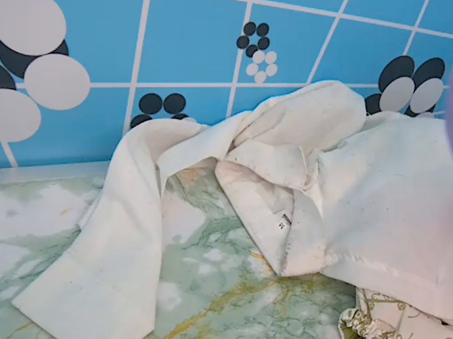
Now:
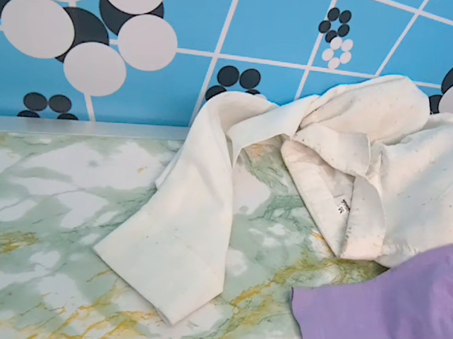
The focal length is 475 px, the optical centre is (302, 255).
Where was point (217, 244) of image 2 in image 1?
[146, 280]
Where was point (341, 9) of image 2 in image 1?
[256, 23]
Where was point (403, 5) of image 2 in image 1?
[321, 10]
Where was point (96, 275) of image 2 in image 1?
[16, 331]
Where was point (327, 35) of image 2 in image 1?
[247, 50]
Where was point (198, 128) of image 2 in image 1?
[119, 162]
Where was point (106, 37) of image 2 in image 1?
[12, 82]
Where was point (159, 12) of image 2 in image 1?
[63, 50]
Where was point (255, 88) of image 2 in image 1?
[181, 112]
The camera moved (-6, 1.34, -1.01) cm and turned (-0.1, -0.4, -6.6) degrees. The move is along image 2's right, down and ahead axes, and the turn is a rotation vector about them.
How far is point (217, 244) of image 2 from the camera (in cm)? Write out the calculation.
Same point in image 1: (146, 280)
Lens distortion: small
Corrected for the turn = (146, 280) rotated by (0.1, 0.4, 6.6) degrees = (148, 261)
Parallax in x = 148 - 217 = -69 px
Pixels from centre = 148 - 302 = -154 px
Depth = (focal length · move right - pixels from centre · move ahead) / parallax = (475 · (-6) - (-154) · (-1.01)) / (-69) = (-2850 - 155.54) / (-69) = -3005.54 / (-69) = 43.6 cm
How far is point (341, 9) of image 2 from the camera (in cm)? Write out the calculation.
Same point in image 1: (256, 23)
Lens distortion: small, but non-square pixels can throw off triangulation
Depth ≈ 50.3 cm
